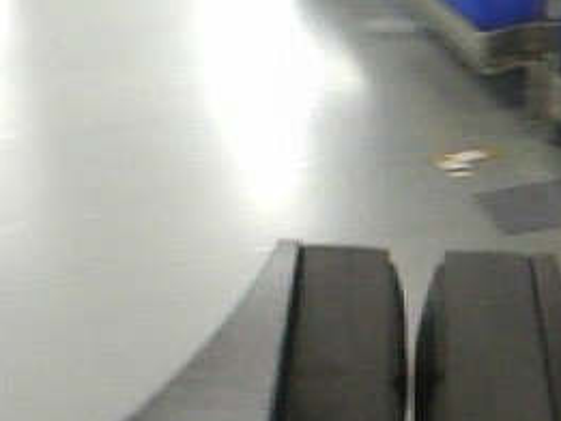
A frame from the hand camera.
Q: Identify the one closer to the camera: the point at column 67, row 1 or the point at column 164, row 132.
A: The point at column 164, row 132.
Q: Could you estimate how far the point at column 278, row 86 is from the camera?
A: Approximately 2.46 meters.
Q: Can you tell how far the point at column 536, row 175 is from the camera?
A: Approximately 2.11 meters.
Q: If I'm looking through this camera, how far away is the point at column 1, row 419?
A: Approximately 1.60 meters.
